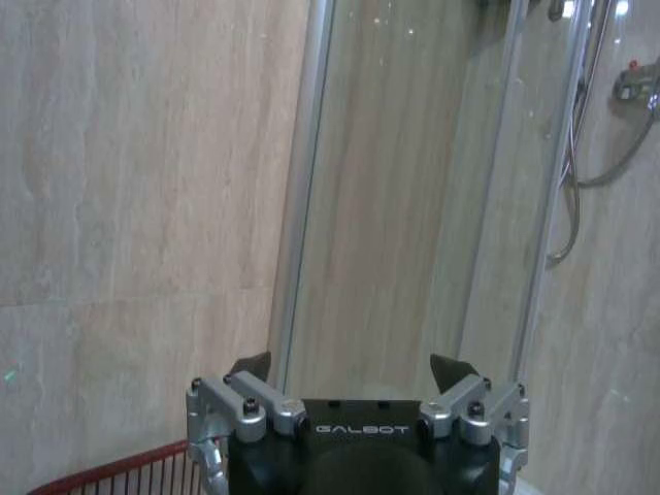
- How far does the camera sit from the spot at column 39, row 263?
- Roughly 16.2 inches from the viewpoint.
- Distance from camera: which is greater, the spot at column 113, row 263 or the spot at column 369, row 27?
- The spot at column 369, row 27, I'd say.
- Determine whether the spot at column 376, row 151 or the spot at column 562, row 357 is closer to the camera.
- The spot at column 376, row 151 sits closer.
- So is the spot at column 509, row 97 further from the camera than 9 inches, would you say?
- Yes
- For this image, determine the depth of the spot at column 550, row 125.
- I'd say 18.5 inches.
- How far off is the spot at column 369, row 27 from the spot at column 113, row 263?
- Straight line: 22.0 inches.
